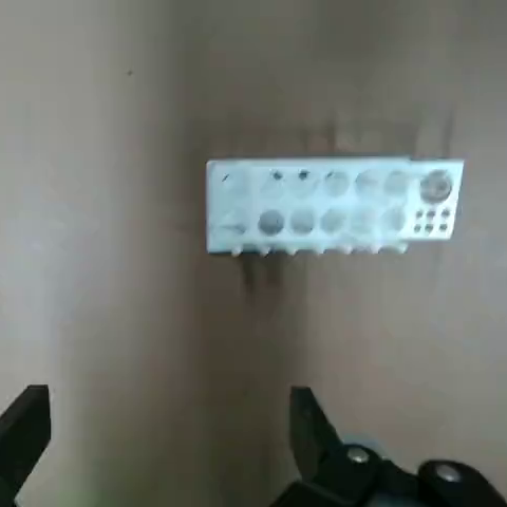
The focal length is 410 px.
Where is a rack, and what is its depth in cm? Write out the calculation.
Pixel: (336, 207)
Endpoints: (334, 157), (335, 250)
Apparent size = √((335 − 334)² + (250 − 157)²) = 93 px
True size ≈ 8.8 cm
Distance = focal length × true size ÷ apparent size = 410 × 8.8 ÷ 93 = 38.8 cm
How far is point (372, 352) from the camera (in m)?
0.516
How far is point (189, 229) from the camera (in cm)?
46.2
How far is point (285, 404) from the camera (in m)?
0.530
